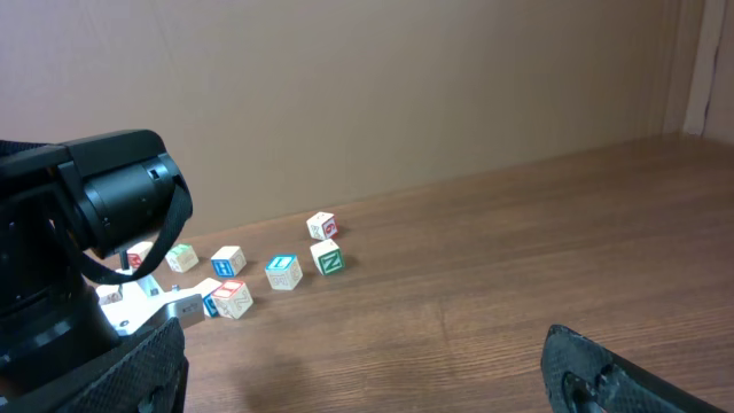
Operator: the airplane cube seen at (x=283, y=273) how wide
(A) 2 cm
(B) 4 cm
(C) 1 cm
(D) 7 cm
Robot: B
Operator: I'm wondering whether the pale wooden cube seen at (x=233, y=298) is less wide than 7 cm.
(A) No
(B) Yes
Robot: B
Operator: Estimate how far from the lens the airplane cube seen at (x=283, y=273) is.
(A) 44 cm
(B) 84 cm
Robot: A
